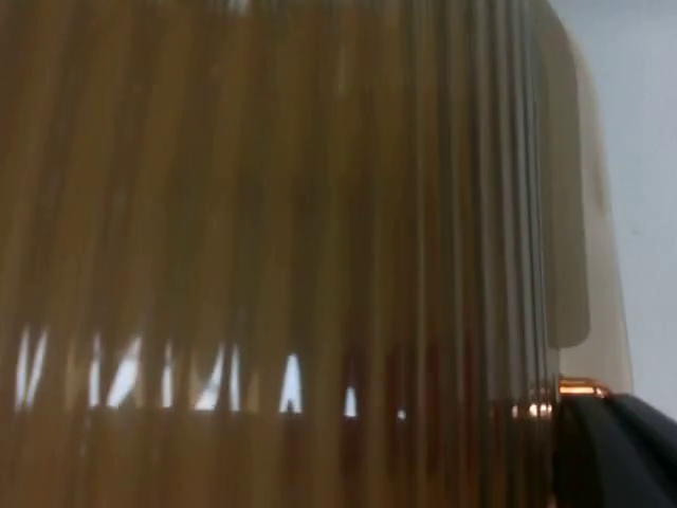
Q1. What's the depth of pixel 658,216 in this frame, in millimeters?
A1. 304 millimeters

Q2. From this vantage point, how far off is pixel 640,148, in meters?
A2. 0.315 meters

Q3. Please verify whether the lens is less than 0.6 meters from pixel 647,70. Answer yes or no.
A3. yes

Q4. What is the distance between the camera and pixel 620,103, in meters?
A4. 0.325 meters

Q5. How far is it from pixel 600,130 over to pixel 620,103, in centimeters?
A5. 1.8 centimeters

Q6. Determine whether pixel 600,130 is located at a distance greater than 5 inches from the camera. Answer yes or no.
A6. yes

